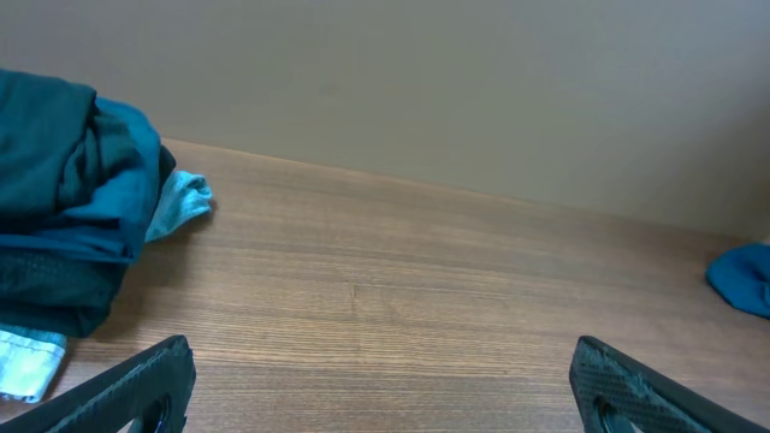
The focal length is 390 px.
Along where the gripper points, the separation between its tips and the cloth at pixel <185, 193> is 29.2 cm.
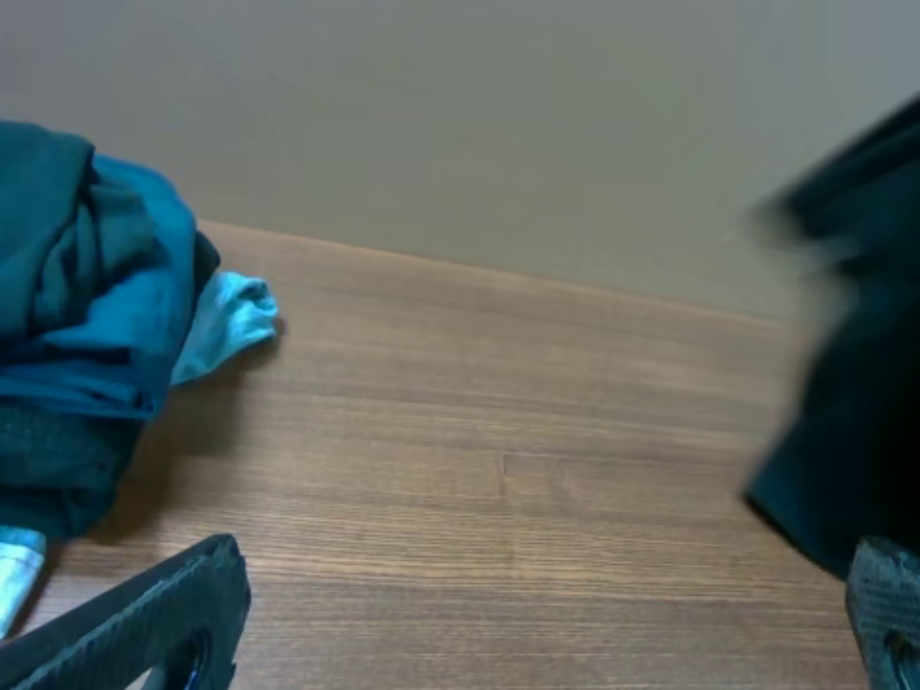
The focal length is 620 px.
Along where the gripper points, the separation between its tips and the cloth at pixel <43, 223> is 19.9 cm.
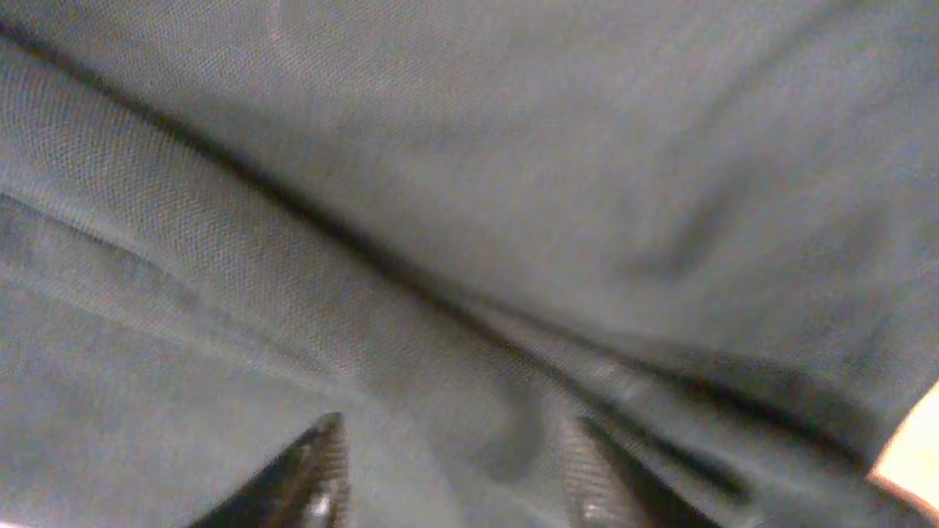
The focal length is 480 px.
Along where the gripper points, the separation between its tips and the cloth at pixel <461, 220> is 4.2 cm.
